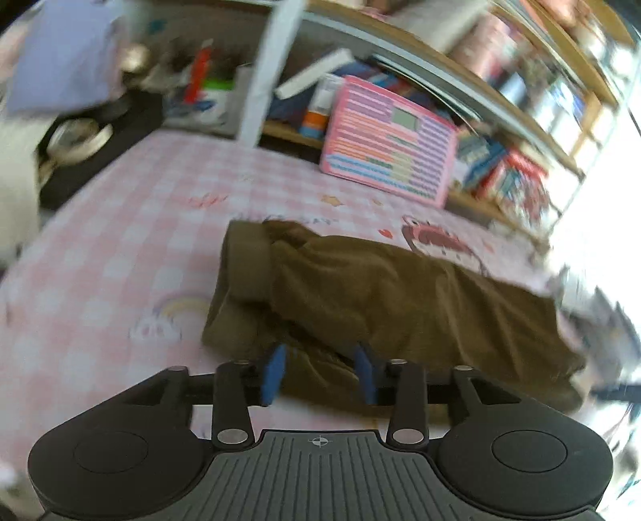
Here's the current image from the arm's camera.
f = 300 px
Operator: Which of the spot at (194,213) or the pink checked table at (120,225) is the shorter distance from the camera?
Robot: the pink checked table at (120,225)
Operator: Hey, which is nearer the camera, the spot at (213,188) or the spot at (231,422)?
Robot: the spot at (231,422)
Operator: The spot at (297,380) is how far from the camera in centimetres?
Robot: 20.0 centimeters
Operator: Work out how far the pink checked table at (120,225) is from the spot at (231,422). In centimetres, please.
Robot: 29.2 centimeters
Operator: As seen in the photo, which lies farther from the camera: the spot at (111,96) or the spot at (171,140)?
Robot: the spot at (171,140)
